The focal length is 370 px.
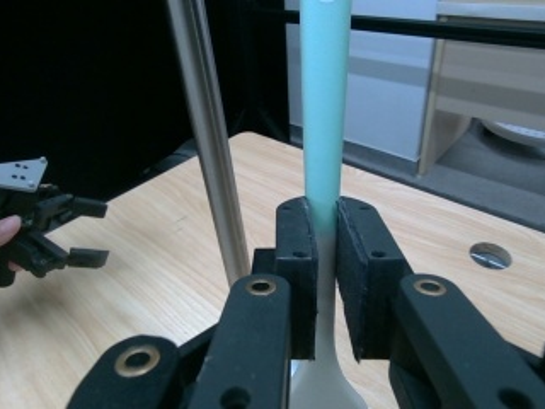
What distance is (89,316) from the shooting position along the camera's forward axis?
0.46 metres

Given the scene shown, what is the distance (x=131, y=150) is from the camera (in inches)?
67.96

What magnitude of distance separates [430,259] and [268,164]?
350 millimetres

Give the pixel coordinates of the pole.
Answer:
(206, 145)

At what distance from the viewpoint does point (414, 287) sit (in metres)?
0.07

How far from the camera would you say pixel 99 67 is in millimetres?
1482

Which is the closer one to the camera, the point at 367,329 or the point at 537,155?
the point at 367,329

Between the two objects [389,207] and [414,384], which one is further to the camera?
[389,207]

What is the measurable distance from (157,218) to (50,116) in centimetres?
109.1

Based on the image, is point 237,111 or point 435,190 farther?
point 237,111

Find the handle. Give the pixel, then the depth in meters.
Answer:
(324,103), 0.084 meters

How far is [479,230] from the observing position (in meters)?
0.51

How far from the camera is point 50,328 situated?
448 millimetres

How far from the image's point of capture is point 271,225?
22.05 inches

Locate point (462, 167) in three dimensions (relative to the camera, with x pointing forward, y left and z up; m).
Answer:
(1.719, -0.908, 0.175)

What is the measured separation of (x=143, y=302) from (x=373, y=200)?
0.37 metres

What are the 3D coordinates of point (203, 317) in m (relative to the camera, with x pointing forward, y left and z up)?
(0.437, 0.080, -0.132)

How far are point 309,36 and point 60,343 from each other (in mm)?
471

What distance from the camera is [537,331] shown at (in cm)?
37.4
